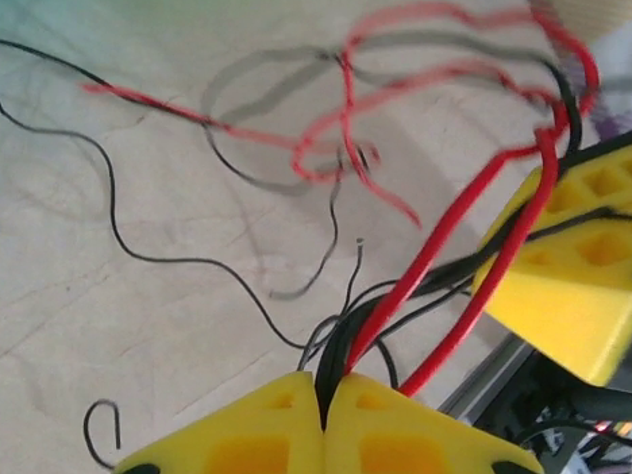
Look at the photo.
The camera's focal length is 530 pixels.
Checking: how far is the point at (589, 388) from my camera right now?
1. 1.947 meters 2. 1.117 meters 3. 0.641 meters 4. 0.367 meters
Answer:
4
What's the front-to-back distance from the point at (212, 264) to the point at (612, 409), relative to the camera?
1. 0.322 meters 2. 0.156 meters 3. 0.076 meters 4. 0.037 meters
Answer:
3
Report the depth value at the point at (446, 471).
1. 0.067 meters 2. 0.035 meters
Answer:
1
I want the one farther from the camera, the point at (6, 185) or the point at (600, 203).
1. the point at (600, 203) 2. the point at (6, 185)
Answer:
2
